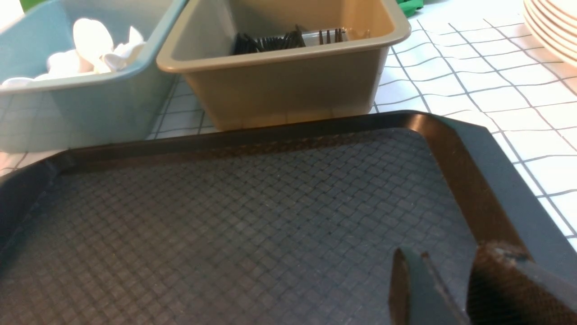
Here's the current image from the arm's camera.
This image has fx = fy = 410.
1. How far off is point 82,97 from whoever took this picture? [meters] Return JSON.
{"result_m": 0.389}
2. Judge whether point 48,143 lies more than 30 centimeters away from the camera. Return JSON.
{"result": true}
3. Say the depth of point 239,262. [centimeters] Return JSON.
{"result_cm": 30.1}
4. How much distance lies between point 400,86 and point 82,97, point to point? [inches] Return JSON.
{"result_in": 13.2}
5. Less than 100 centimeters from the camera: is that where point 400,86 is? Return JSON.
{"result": true}
